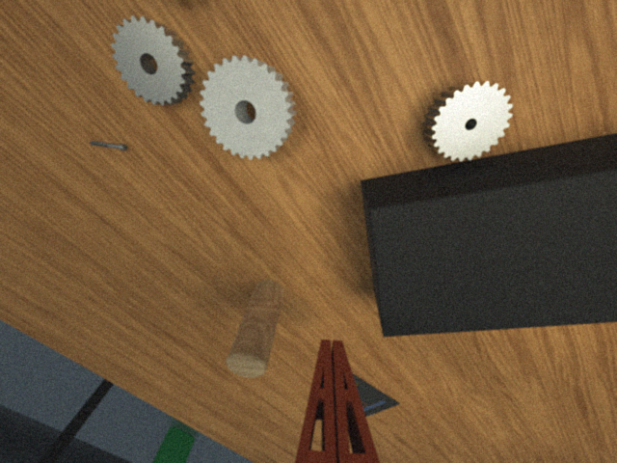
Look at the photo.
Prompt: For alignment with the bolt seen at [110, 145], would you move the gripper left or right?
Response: left

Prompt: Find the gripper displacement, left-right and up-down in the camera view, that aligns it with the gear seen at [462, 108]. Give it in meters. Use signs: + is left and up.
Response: (-0.061, 0.097)

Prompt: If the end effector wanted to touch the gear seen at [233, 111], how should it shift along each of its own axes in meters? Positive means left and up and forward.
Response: (0.052, 0.095, 0.068)

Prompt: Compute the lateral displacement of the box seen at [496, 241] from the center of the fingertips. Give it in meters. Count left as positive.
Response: -0.082

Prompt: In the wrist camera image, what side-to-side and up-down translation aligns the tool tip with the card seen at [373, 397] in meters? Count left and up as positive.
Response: (-0.063, -0.210)

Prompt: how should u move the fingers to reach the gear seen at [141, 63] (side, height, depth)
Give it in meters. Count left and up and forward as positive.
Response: (0.101, 0.117, 0.079)

